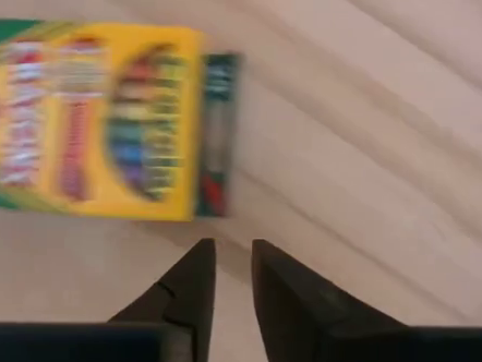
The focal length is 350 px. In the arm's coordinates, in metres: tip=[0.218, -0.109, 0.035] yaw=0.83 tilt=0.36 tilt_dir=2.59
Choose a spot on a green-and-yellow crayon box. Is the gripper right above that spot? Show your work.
Green-and-yellow crayon box: at (72, 123)
Where the gripper would land: (236, 232)
Gap right in the picture ≈ -0.060 m
Gap up in the picture ≈ 0.042 m
Picture right, in the arm's axes = (cos(yaw), sin(yaw)) = (cos(0.83), sin(0.83)) = (0.675, 0.738)
Picture up, in the arm's axes = (-sin(yaw), cos(yaw)) = (-0.738, 0.675)
Move = gap right × picture right + gap up × picture up = -0.060 × (0.675, 0.738) + 0.042 × (-0.738, 0.675) = (-0.071, -0.016) m
Target = tip + move = (0.218, -0.109) + (-0.071, -0.016) = (0.147, -0.125) m
Distance to move = √((-0.071)² + (-0.016)²) = 0.073 m
Lined up (within 0.02 m)? 0.073 ≥ 0.02, so no
